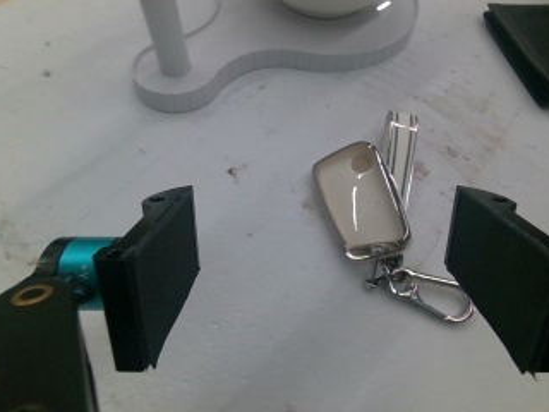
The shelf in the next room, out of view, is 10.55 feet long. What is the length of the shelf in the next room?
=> The shelf is 10.55 feet long.
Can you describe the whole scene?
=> Two black gripper jaws reach in over a pale, slightly marked surface. Between them lies a metal-trimmed item with a strap and a metal clip. Behind it is a white stand with a curved base, and something dark sits in the upper right corner.
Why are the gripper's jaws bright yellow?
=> They aren't; they're black.
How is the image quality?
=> The photo is a little soft and grainy, but the main objects are easy to make out.
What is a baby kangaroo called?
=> A joey.
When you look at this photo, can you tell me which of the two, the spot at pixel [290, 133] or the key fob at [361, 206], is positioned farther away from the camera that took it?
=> The spot at pixel [290, 133].
